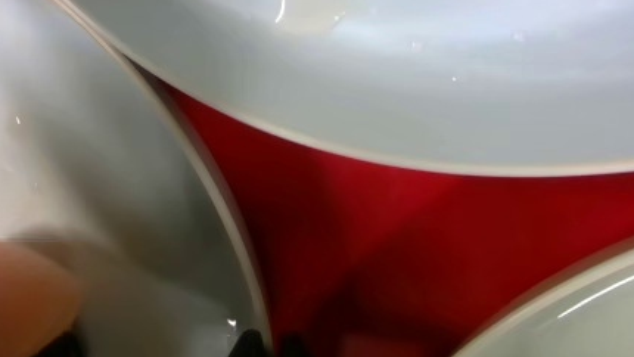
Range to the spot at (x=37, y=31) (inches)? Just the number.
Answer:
4
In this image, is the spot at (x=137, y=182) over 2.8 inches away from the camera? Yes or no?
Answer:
Yes.
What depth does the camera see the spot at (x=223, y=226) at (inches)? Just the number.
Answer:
4
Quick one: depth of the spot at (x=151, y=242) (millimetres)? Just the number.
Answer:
108
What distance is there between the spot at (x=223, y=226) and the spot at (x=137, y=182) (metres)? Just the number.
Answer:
0.02
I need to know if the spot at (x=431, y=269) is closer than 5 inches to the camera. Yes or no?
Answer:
Yes.
